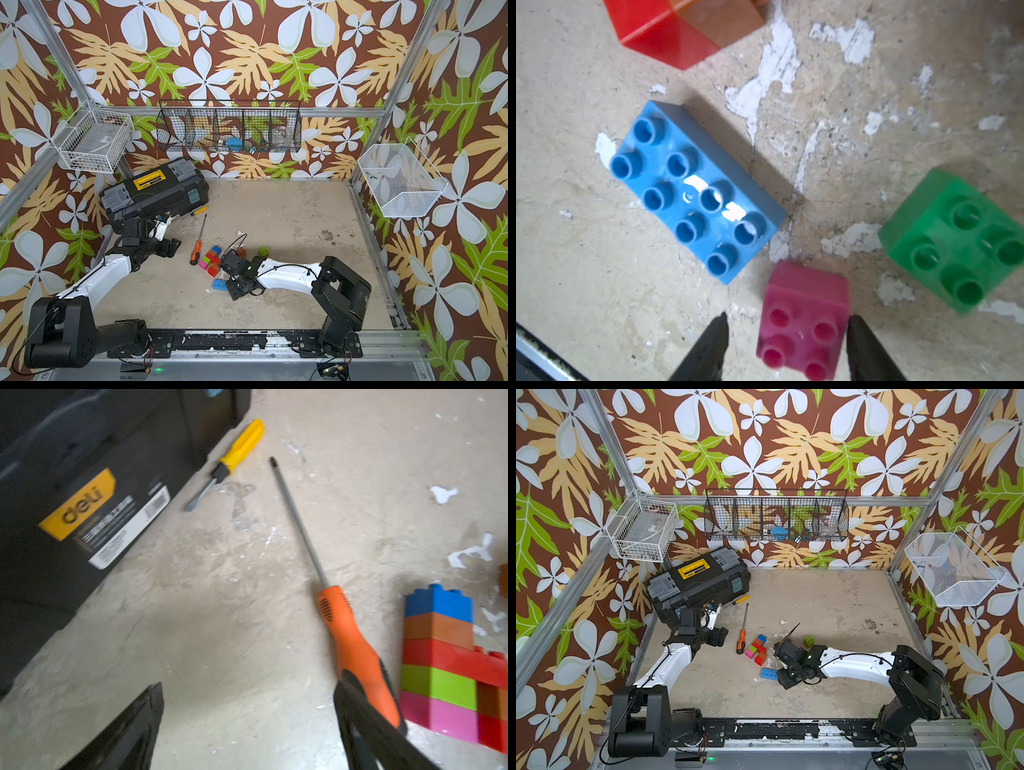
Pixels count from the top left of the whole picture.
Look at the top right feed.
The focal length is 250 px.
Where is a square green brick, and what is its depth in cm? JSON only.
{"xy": [961, 242], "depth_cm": 7.8}
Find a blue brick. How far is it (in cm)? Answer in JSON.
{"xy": [692, 194], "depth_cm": 9.2}
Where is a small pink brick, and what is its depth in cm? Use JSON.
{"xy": [802, 325], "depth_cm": 9.0}
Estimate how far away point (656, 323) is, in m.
0.132
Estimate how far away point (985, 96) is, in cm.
8.6
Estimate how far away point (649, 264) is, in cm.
12.6
